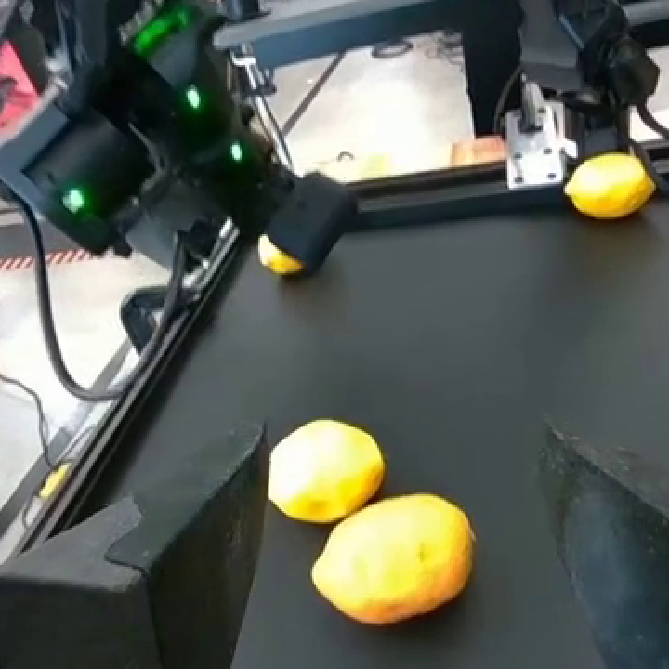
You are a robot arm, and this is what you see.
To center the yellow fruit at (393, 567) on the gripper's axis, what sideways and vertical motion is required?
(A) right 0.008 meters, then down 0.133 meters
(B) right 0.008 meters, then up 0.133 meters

(A)

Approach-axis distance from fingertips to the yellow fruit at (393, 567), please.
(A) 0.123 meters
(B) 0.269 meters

(A)

